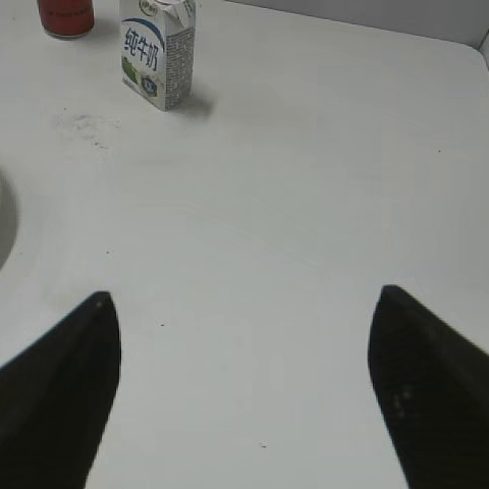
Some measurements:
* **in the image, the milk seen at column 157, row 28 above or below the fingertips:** Above
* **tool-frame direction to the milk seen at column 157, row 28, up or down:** Up
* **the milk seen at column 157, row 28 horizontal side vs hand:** Left
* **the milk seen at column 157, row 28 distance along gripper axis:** 0.368 metres
